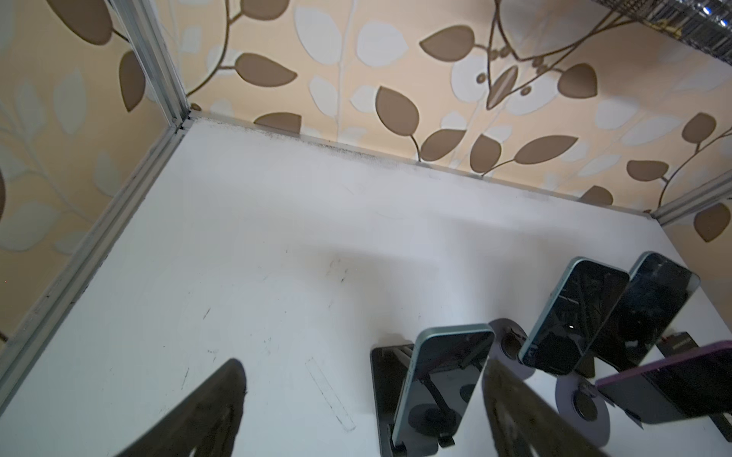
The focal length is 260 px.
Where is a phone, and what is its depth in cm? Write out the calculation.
Pixel: (583, 299)
Endpoints: (541, 369), (604, 264)
Size in pixels = sqrt((604 - 541)**2 + (369 - 264)**2) = 122 px
True size ~ 14.5 cm
Depth = focal length * true size / size in pixels = 260 * 14.5 / 122 = 30.9 cm
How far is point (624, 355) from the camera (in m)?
0.349
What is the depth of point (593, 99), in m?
0.469
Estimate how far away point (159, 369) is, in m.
0.289
